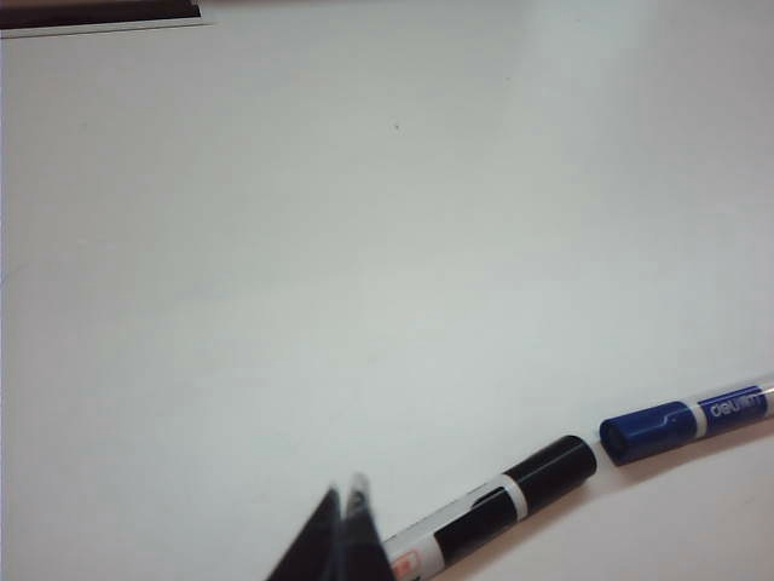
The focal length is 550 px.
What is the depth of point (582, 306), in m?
0.253
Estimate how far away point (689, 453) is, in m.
0.203
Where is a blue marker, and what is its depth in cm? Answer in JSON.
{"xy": [646, 432], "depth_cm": 19.2}
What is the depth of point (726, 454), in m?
0.203
